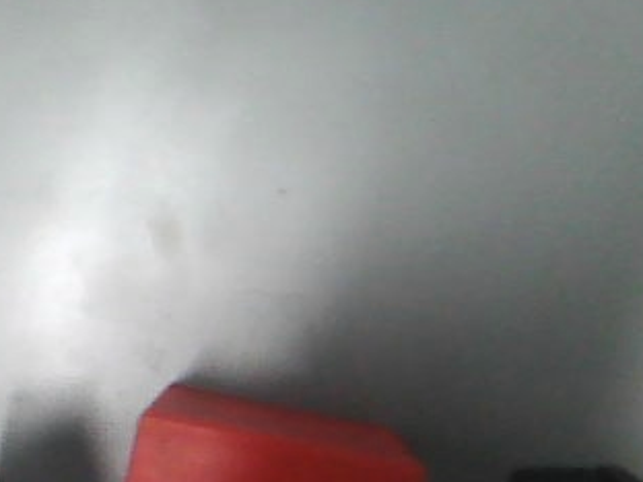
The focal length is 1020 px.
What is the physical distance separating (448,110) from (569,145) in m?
0.02

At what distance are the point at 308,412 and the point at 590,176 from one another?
5.7 cm

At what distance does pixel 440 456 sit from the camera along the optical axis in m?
0.16

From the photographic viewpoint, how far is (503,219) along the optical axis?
16.1 cm

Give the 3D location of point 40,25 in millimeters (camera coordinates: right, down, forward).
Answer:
(-45, -35, 162)

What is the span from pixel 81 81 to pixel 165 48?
0.01m

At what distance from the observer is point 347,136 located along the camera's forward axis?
0.16m

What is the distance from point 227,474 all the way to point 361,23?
0.08 meters

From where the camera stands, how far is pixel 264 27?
163 millimetres

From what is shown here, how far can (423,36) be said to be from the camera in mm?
164

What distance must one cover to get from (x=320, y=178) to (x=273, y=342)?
0.03 m

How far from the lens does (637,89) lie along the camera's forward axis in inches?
6.46

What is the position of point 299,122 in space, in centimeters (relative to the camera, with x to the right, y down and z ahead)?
(-0.3, -1.9, 16.2)

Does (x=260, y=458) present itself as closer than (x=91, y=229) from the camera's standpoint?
Yes

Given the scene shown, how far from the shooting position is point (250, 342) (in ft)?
0.52

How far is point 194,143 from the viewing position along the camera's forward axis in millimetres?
161

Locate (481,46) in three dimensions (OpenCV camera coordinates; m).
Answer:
(0.025, -0.031, 0.164)

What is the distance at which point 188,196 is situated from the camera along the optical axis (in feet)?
0.52

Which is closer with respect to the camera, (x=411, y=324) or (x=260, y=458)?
(x=260, y=458)

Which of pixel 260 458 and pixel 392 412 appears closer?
pixel 260 458

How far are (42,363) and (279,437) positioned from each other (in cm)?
5.2
